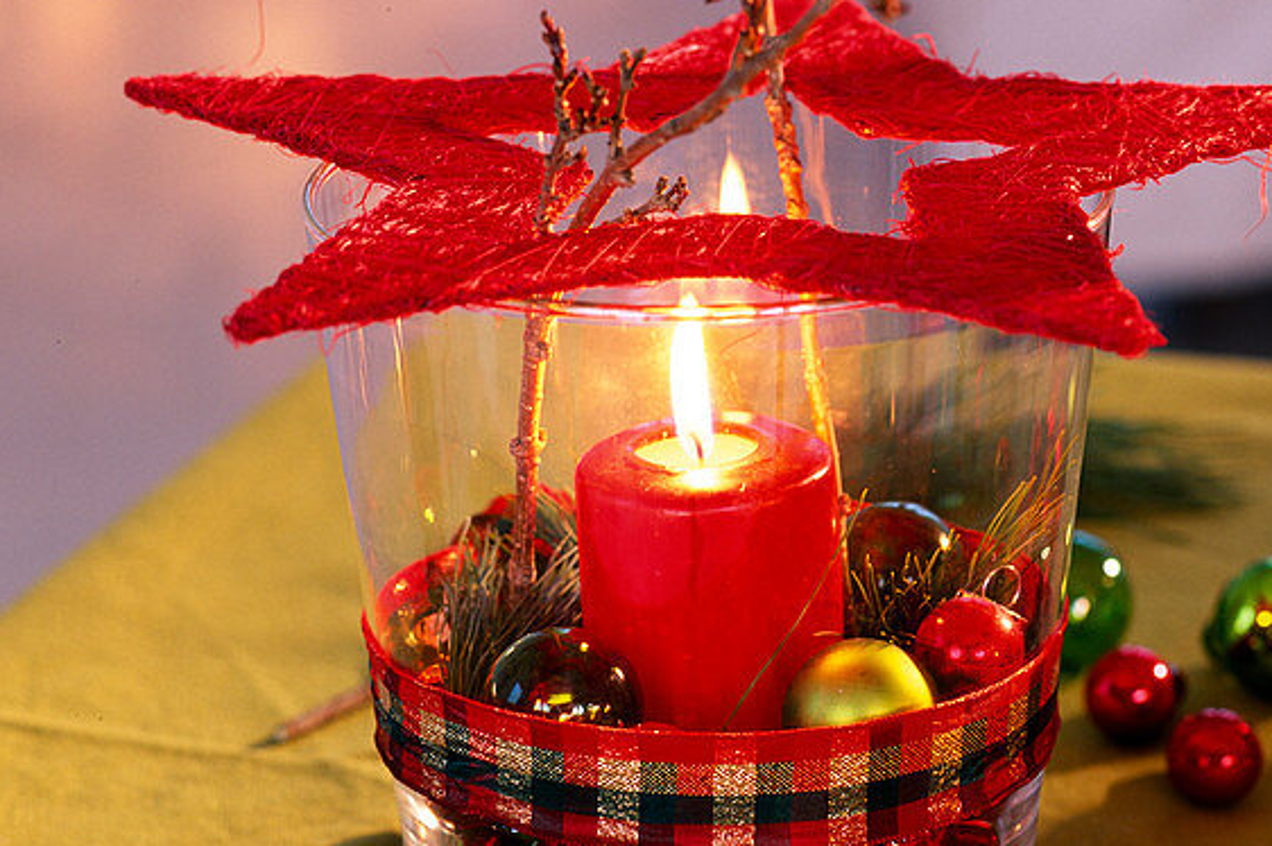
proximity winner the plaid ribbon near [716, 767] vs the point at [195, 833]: The plaid ribbon near [716, 767]
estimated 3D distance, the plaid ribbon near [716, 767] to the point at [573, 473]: 60 mm
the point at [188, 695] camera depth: 855 mm
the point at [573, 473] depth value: 697 mm
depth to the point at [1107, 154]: 702 mm
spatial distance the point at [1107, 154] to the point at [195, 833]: 247 mm
